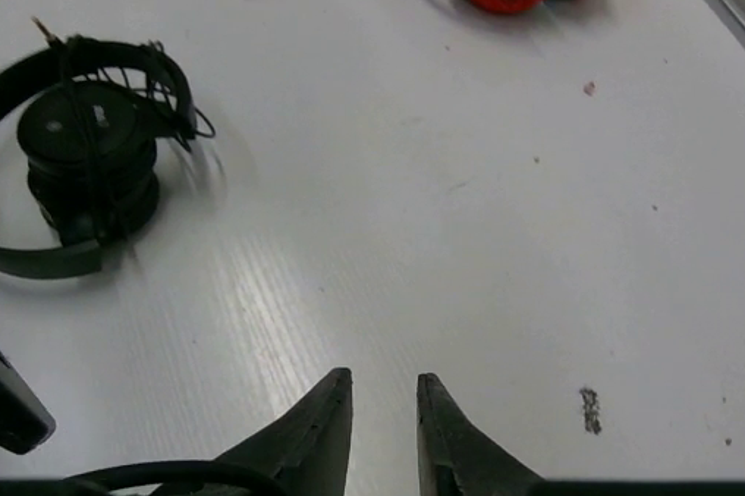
What is the current distance between the fingertips and the headphones at 87,135, in centimetres? Just the number.
Answer: 25.1
